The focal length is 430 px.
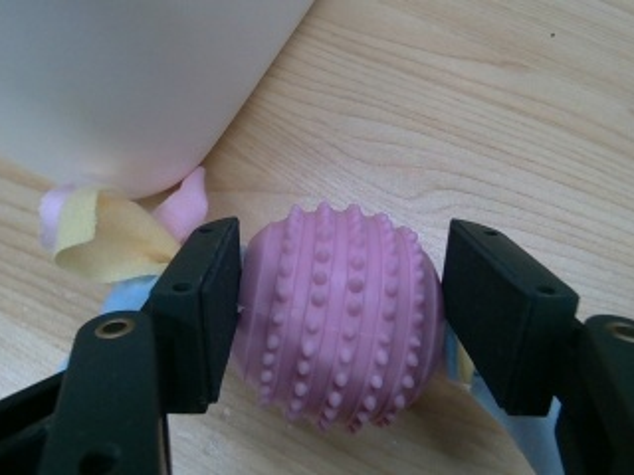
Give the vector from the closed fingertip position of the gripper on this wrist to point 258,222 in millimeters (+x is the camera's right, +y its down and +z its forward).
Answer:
(-27, -14, 41)

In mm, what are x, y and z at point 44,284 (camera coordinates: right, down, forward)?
(-91, 16, 141)

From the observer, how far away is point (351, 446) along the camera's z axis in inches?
5.19

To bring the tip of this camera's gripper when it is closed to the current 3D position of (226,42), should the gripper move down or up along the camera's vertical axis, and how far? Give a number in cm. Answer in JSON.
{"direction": "up", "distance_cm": 6.3}

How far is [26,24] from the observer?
0.07 m

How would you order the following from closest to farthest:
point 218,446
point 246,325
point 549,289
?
point 549,289 → point 246,325 → point 218,446

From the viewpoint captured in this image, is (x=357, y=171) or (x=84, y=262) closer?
(x=84, y=262)

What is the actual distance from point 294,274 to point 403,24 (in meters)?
0.14

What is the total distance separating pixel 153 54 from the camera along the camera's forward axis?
9.4 cm

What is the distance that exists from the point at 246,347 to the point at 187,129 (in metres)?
0.07

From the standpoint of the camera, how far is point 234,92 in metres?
0.14

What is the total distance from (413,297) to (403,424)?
0.199 ft

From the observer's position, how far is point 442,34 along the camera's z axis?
7.35 inches

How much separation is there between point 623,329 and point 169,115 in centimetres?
11.0

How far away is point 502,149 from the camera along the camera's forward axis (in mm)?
170

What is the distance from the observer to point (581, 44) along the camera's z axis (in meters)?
0.19

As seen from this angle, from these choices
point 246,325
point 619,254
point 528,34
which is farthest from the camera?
point 528,34

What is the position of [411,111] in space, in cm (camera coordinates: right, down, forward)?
(3.8, -5.0, 17.3)

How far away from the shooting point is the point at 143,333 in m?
0.07

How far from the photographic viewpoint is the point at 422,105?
174mm

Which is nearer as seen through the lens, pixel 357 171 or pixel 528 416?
pixel 528 416

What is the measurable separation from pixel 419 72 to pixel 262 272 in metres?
0.12

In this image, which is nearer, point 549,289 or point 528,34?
point 549,289

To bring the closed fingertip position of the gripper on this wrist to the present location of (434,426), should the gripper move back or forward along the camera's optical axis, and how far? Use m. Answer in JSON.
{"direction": "forward", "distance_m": 0.023}

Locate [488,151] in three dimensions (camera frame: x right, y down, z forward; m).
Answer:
(0.067, -0.034, 0.169)

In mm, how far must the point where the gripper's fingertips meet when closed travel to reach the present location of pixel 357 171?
61
